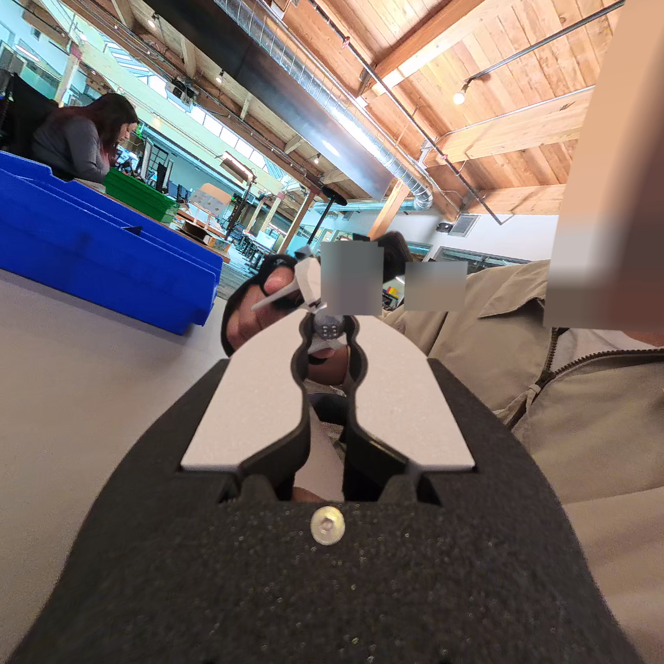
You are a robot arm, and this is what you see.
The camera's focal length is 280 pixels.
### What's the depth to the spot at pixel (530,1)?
205 centimeters

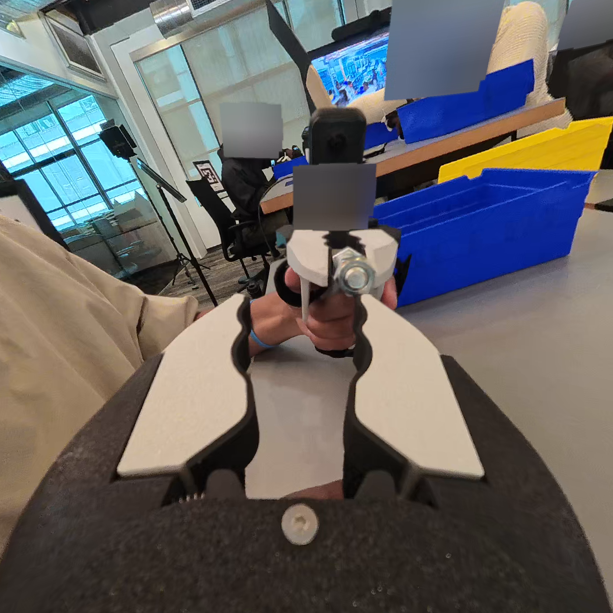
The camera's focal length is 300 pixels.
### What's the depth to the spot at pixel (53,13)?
329 centimeters

